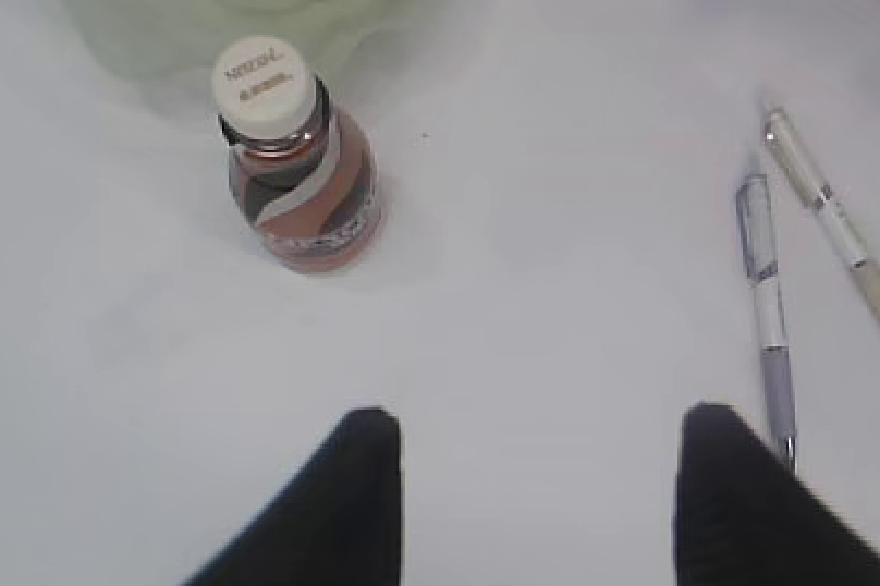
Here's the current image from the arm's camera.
Prompt: Should the robot move its gripper left or right to get away from the white cap at <264, 83>?
Response: Right

Prompt: If we drive the gripper forward 10 cm, do the fingertips stop short of the point where they'd be even with the white cap at <264, 83>? True or false?
Response: True

